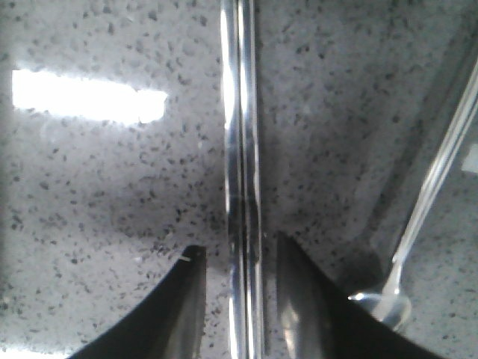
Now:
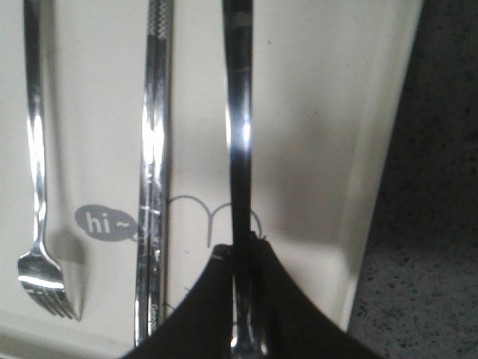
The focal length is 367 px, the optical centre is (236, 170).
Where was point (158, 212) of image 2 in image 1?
out of view
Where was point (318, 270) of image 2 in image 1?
out of view
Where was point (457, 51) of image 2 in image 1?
out of view
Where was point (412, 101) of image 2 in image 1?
out of view
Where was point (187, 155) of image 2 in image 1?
out of view
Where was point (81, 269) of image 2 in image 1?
out of view
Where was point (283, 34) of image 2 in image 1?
out of view
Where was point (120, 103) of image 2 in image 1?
out of view
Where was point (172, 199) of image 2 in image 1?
out of view
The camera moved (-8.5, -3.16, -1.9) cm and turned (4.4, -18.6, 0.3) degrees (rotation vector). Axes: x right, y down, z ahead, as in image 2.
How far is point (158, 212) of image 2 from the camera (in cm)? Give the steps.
Match in image 1: out of view, so can't triangulate
Depth by eye ≈ 16.4 cm
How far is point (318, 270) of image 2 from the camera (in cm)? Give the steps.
Match in image 1: out of view, so can't triangulate
Depth by eye ≈ 15.5 cm
